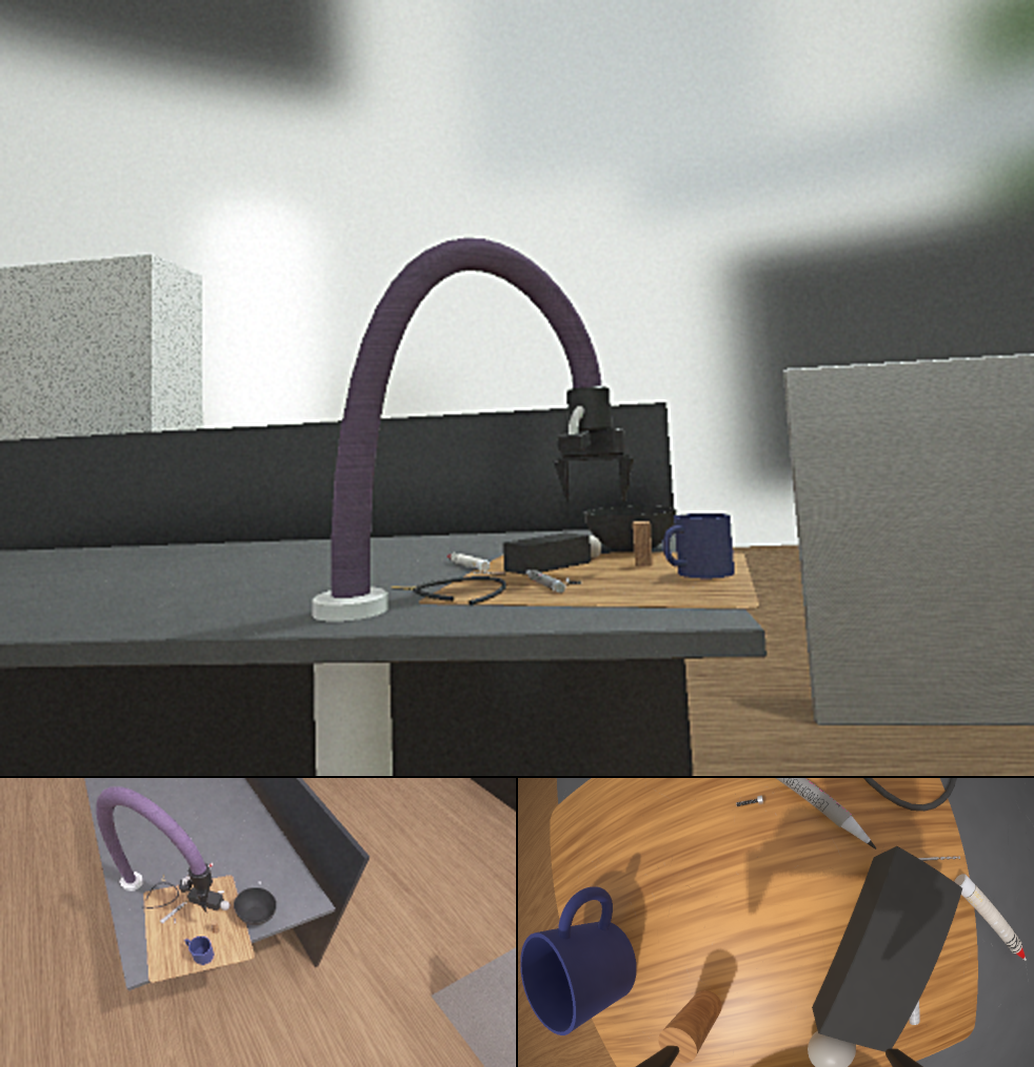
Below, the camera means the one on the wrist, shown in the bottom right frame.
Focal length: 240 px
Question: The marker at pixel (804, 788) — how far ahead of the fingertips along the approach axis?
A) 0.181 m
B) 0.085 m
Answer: B) 0.085 m

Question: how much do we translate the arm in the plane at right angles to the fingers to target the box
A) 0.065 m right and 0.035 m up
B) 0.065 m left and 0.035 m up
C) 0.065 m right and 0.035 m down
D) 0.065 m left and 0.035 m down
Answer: A) 0.065 m right and 0.035 m up

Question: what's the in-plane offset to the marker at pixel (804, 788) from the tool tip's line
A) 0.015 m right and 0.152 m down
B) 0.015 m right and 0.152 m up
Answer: B) 0.015 m right and 0.152 m up

